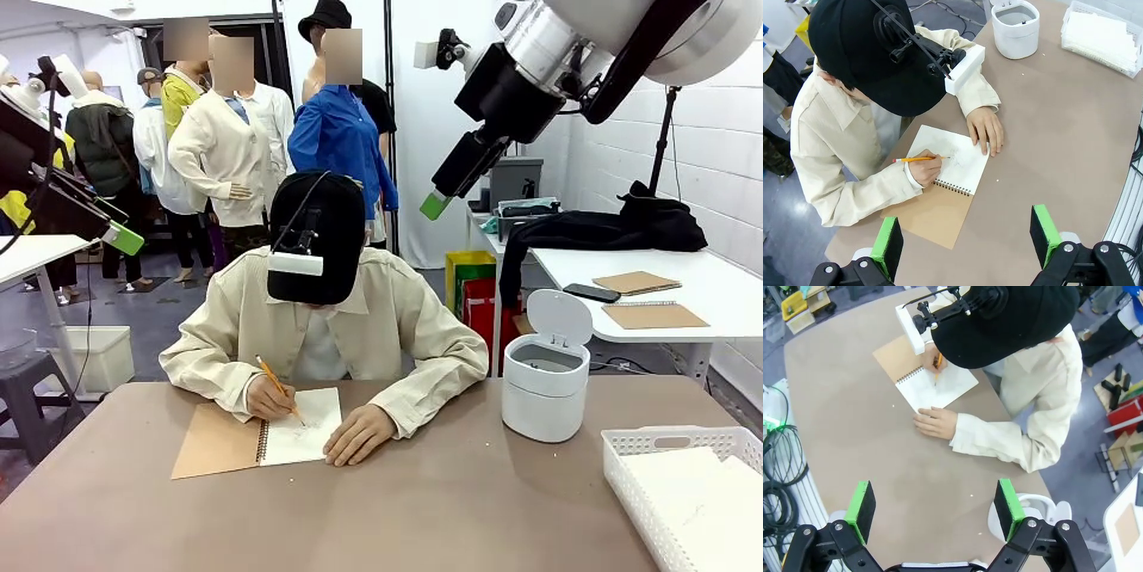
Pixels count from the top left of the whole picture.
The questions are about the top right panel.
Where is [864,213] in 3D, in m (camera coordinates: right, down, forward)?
(-0.214, 0.170, 0.543)

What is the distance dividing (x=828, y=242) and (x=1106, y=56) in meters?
1.89

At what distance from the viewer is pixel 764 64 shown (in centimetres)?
120.2

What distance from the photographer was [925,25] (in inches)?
86.27

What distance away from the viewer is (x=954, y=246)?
531mm

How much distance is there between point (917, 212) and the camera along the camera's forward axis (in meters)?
0.58

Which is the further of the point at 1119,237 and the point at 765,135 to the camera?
the point at 765,135

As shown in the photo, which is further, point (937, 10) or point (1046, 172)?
point (937, 10)

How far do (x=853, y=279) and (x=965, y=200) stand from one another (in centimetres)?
49.6

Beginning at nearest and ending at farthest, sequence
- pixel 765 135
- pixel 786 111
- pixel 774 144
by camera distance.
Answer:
pixel 765 135, pixel 774 144, pixel 786 111

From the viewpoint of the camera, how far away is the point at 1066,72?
25.78 inches

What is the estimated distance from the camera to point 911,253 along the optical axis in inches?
21.35

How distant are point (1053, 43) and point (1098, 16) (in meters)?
0.22

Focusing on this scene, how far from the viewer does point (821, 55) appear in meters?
0.29

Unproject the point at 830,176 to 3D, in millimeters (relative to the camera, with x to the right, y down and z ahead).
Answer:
(-301, 82, 540)

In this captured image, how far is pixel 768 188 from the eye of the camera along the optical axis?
176.1 cm

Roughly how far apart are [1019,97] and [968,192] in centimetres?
29.7
